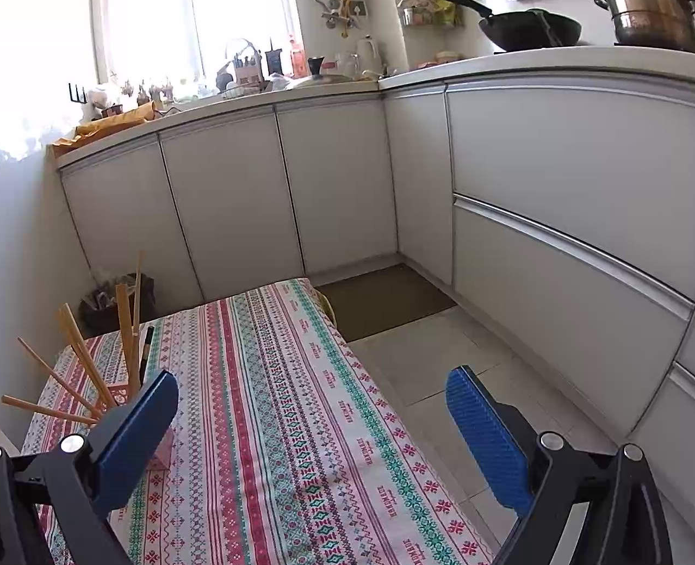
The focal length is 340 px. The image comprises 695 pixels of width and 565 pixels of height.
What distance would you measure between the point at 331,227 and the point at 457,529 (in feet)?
3.632

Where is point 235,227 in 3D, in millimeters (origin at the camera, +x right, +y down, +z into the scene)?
(-386, -194, 1113)

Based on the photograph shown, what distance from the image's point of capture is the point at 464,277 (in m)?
1.000

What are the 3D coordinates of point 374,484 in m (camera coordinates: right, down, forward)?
(0.033, 0.213, 0.310)

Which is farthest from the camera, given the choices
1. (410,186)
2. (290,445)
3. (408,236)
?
(408,236)

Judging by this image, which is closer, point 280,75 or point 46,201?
point 46,201

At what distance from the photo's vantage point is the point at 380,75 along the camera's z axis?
48.40 inches

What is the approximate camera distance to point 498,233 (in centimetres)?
79.1

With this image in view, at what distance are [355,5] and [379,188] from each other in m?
1.097

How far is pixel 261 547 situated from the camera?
0.248 meters

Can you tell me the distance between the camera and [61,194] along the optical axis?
0.805 metres

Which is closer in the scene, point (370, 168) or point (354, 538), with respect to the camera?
point (354, 538)

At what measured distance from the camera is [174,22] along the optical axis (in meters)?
1.177

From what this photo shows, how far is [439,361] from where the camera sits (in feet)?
2.998

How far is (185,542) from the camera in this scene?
0.244 meters

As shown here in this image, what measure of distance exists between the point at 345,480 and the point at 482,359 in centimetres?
69.3

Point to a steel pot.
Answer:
(648, 1)

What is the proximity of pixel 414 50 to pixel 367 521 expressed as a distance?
1663mm
